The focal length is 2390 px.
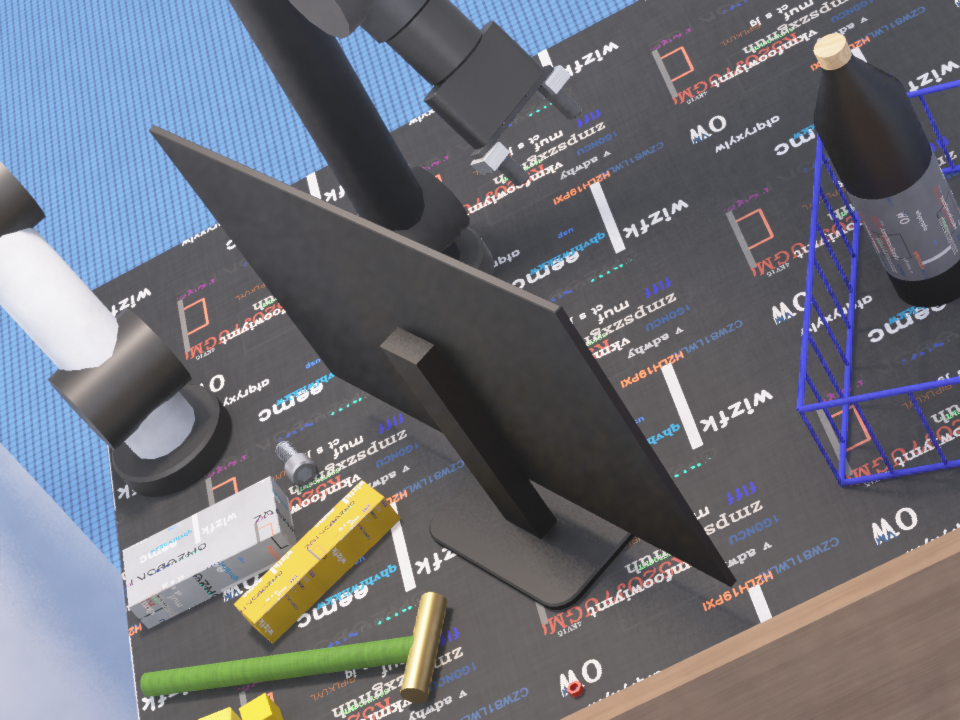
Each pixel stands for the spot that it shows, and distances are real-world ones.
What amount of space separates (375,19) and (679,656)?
635mm

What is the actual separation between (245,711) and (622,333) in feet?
1.803

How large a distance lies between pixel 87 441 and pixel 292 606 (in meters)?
1.470

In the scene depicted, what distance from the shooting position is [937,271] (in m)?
2.274

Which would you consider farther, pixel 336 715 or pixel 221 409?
pixel 221 409

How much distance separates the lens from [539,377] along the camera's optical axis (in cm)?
201.5

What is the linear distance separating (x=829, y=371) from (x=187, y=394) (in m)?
0.793

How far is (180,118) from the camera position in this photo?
430.5cm

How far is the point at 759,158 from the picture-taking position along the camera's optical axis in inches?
100.96

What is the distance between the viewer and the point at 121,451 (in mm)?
2670

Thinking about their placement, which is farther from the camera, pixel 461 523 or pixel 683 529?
pixel 461 523

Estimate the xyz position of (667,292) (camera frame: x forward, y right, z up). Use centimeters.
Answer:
(249.2, 19.5, 7.0)

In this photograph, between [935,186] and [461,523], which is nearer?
[935,186]

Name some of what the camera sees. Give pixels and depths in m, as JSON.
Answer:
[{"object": "bottle", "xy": [889, 174], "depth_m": 2.186}, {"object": "box", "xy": [317, 561], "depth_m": 2.406}]

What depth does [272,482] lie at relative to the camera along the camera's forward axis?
2.517 meters

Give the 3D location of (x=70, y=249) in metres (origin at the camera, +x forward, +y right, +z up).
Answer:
(4.188, -0.717, 0.194)

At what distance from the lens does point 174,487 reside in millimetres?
2626

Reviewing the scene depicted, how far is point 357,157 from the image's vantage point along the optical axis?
2.462m
